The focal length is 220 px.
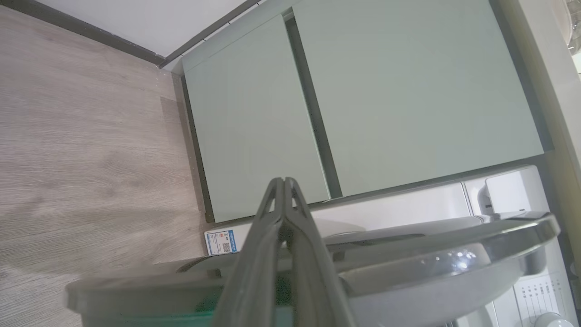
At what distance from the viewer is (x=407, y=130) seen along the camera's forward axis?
17.95 inches

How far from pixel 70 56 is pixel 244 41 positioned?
461 mm

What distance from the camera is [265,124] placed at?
1.984 feet

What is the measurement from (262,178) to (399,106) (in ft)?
1.217

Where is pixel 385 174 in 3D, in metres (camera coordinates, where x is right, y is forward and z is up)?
(0.202, 0.468, -0.037)

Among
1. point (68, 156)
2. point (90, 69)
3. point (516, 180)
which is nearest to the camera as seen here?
point (516, 180)

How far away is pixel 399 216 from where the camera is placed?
45.1 centimetres

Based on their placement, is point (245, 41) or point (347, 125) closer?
point (347, 125)

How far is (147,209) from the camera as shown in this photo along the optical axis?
0.624 meters

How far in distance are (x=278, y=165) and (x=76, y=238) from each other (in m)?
0.475

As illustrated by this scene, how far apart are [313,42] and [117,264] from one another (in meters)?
0.721

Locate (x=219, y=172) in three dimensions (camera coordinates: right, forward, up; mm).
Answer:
(-210, 664, -45)

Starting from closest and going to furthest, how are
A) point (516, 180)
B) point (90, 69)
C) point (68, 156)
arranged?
point (516, 180) → point (68, 156) → point (90, 69)

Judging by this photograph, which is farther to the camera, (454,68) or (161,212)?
(161,212)

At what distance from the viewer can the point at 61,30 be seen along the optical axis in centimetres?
54.1

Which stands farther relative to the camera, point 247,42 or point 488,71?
point 247,42

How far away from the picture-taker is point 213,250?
0.670m

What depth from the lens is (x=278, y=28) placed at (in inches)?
23.58

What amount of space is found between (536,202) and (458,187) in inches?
4.89

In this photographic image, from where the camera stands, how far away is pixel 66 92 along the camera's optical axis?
526 mm

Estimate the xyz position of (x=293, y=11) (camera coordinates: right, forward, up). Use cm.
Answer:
(1.2, 58.0, 38.5)

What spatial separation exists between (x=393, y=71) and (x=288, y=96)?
25.2 centimetres

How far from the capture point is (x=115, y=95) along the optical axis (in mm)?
641
